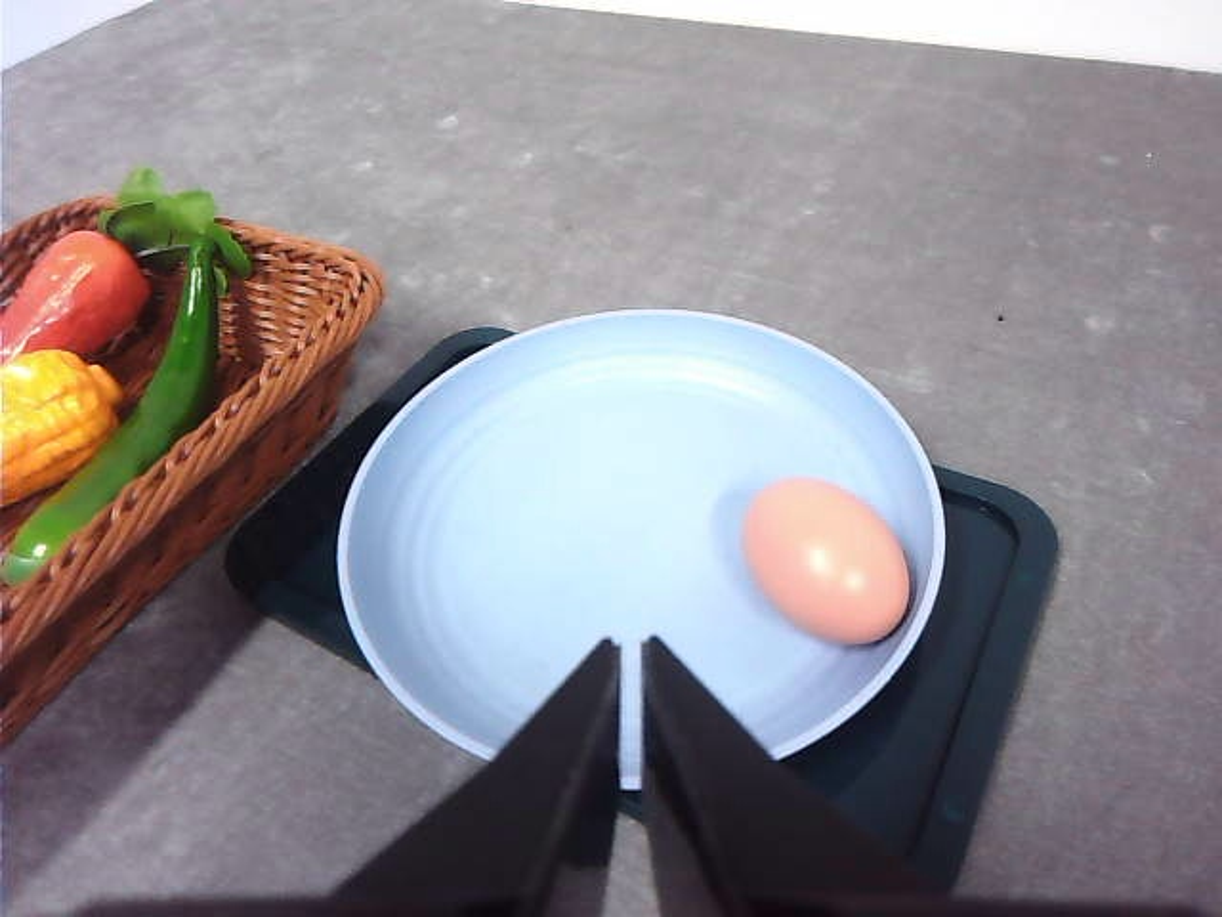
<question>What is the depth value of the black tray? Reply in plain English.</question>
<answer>In camera coordinates, the black tray has a depth of 10 in.</answer>
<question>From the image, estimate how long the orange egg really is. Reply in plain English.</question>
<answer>At full length, the orange egg measures close to 2 in.</answer>
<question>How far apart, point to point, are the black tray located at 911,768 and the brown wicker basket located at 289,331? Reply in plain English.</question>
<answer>The segment joining the black tray located at 911,768 and the brown wicker basket located at 289,331 has a length of 12 in.</answer>
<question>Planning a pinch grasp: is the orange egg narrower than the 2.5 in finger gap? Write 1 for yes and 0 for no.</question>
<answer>1</answer>
